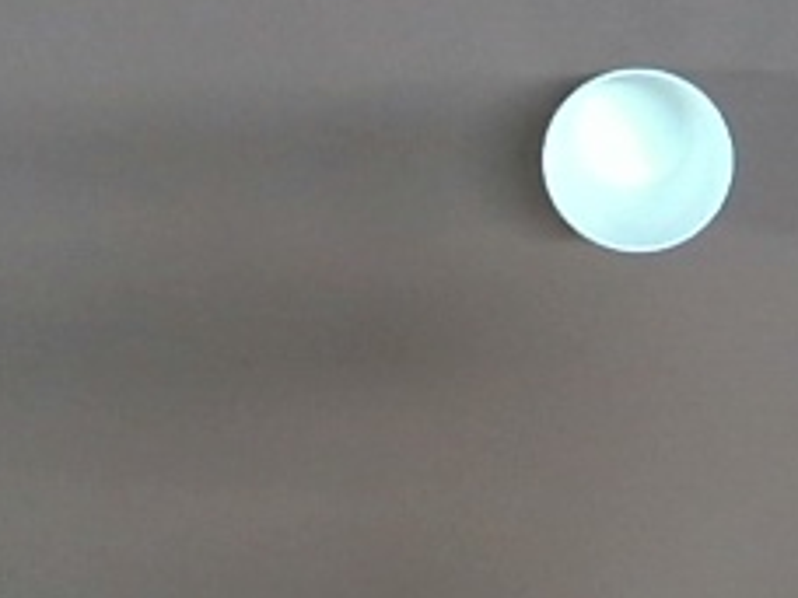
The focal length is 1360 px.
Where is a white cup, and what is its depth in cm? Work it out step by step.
Location: (635, 138)
Edge pixels: (544, 160), (733, 160)
Size in pixels = 733 - 544 = 189 px
Physical size: about 8.1 cm
Depth = focal length * physical size / size in pixels = 1360 * 8.1 / 189 = 58.3 cm
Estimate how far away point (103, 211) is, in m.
0.657
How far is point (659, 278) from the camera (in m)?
0.645
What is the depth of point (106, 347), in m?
0.669
